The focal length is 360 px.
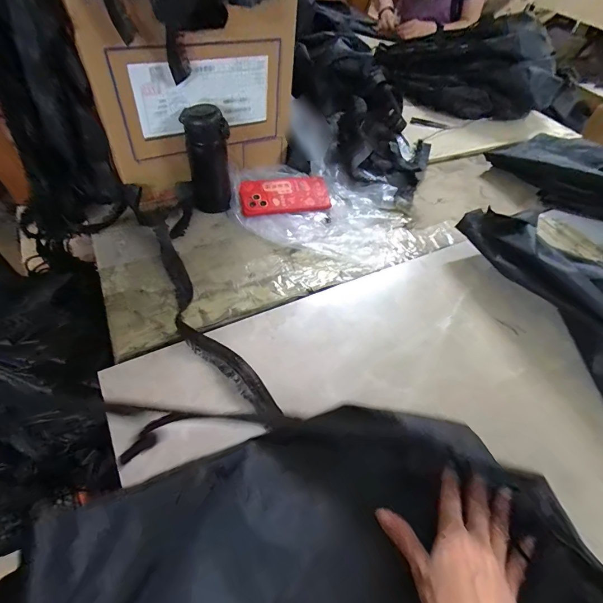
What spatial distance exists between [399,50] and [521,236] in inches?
31.52

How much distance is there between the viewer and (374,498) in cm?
35.1

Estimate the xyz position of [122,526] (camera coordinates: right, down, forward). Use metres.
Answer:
(-0.108, 0.135, 0.215)

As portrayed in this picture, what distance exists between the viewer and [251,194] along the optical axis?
25.14 inches

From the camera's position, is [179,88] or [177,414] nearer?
[177,414]

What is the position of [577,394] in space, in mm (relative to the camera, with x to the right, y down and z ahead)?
(343, 116, 444)

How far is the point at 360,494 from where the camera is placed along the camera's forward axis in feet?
1.159

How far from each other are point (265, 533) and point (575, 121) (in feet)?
7.550

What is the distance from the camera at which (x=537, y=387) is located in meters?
0.445

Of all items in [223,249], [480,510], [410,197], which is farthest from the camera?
[410,197]

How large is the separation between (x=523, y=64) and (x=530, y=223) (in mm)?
589

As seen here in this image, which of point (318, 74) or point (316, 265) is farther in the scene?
point (318, 74)

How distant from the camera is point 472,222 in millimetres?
555

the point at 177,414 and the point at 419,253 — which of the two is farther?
the point at 419,253

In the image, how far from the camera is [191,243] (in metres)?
0.575

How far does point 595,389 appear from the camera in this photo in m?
0.447

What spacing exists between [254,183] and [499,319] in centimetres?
46.7

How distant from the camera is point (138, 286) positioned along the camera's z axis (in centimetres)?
51.0

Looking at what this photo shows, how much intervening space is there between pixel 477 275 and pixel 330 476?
394 millimetres

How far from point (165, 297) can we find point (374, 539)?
0.385 meters

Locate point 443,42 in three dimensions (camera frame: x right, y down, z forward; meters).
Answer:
(0.380, -0.691, 0.953)

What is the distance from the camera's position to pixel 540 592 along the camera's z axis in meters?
0.309

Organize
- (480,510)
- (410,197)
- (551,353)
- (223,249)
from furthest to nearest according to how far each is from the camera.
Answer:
(410,197), (223,249), (551,353), (480,510)
